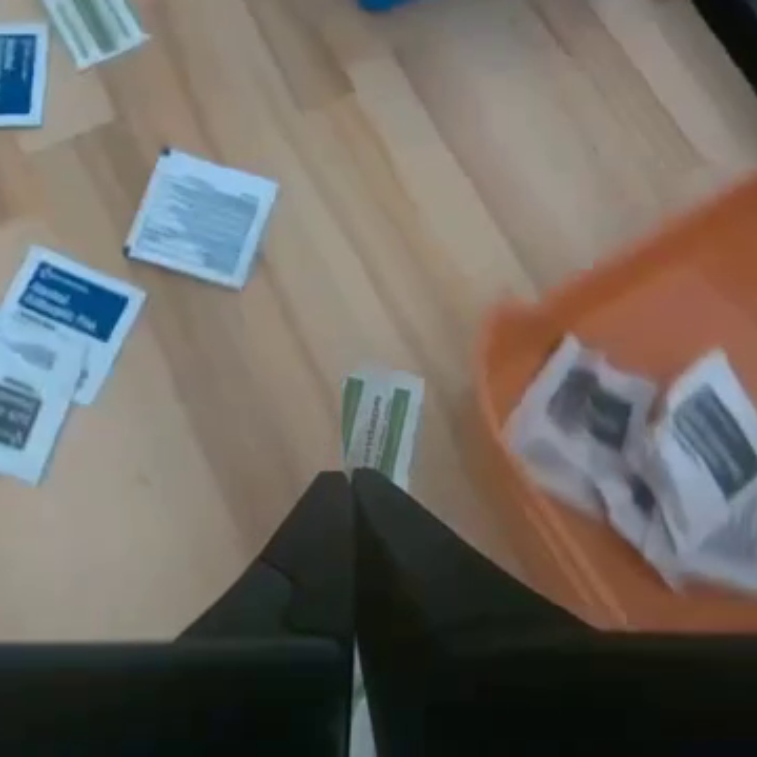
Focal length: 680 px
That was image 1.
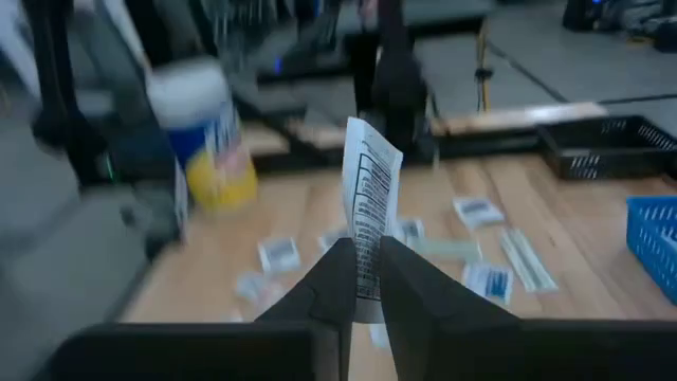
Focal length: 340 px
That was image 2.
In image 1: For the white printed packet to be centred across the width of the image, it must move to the right.
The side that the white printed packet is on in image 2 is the right.
